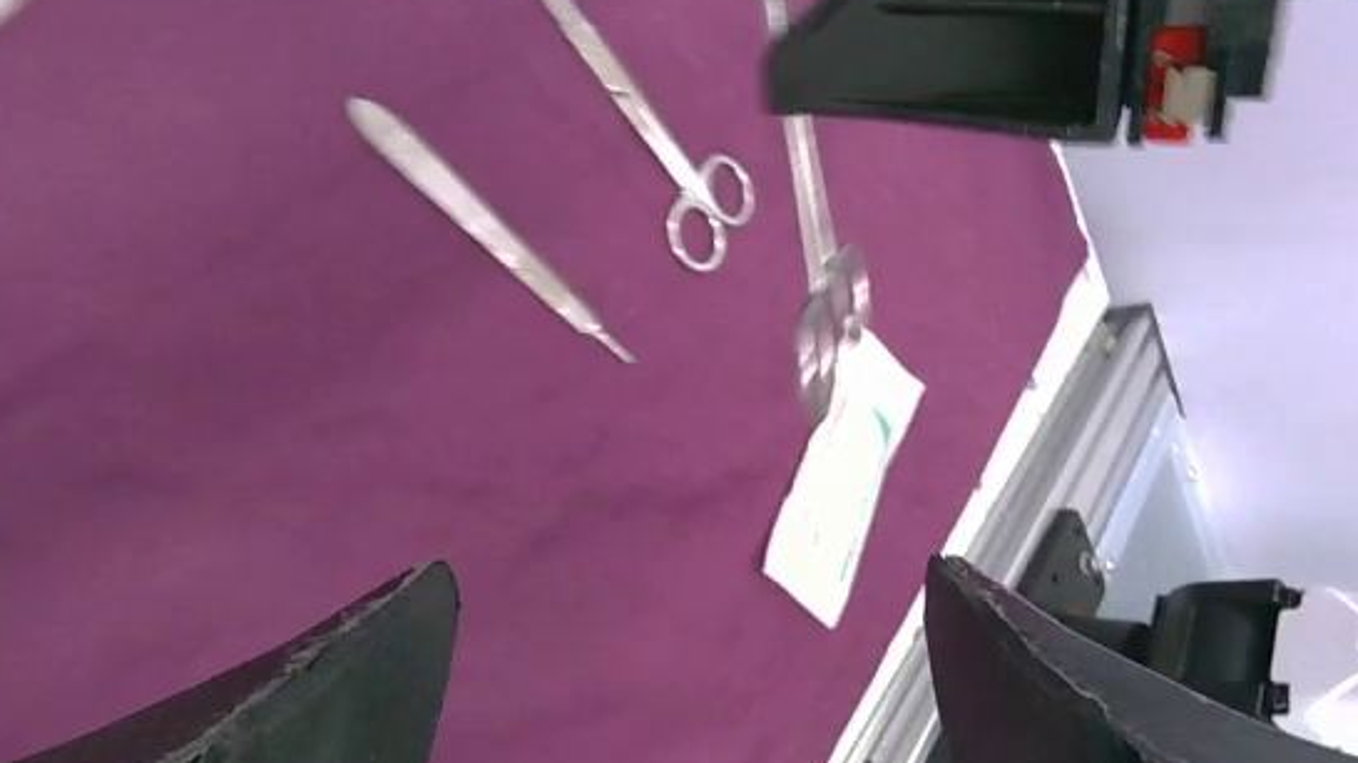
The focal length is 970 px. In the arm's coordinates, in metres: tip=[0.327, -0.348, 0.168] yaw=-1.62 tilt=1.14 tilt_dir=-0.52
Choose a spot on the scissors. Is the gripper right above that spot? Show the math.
Scissors: at (697, 180)
Where the gripper would land: (299, 543)
Error right in the picture ~ 0.142 m
Error up in the picture ~ 0.134 m
Picture right, in the arm's axes = (cos(yaw), sin(yaw)) = (cos(-1.62), sin(-1.62)) = (-0.049, -0.999)
Picture up, in the arm's axes = (-sin(yaw), cos(yaw)) = (0.999, -0.049)
Move = error right * picture right + error up * picture up = 0.142 * (-0.049, -0.999) + 0.134 * (0.999, -0.049) = (0.127, -0.148) m
Target = tip + move = (0.327, -0.348) + (0.127, -0.148) = (0.454, -0.496) m
Distance to move = sqrt(0.127**2 + (-0.148)**2) = 0.195 m
Lined up (within 0.02 m)? 0.195 >= 0.02, so no
